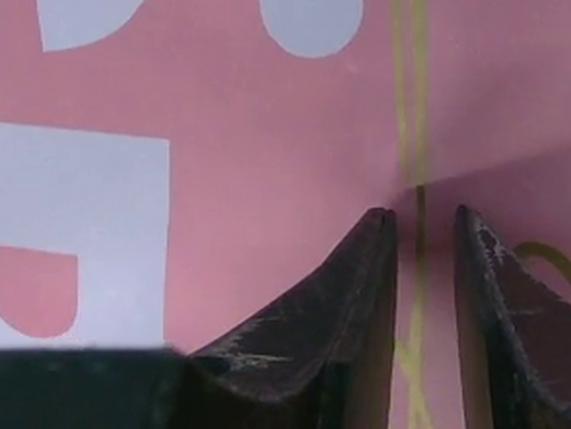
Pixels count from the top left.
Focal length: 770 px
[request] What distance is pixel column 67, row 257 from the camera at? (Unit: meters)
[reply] 0.190 meters
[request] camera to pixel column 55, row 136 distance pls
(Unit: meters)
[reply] 0.183 meters
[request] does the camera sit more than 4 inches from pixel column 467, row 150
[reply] yes
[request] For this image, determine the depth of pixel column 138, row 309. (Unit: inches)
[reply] 7.3 inches
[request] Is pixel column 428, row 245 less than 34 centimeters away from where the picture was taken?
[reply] yes
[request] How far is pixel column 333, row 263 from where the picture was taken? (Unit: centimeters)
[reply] 11.3 centimeters
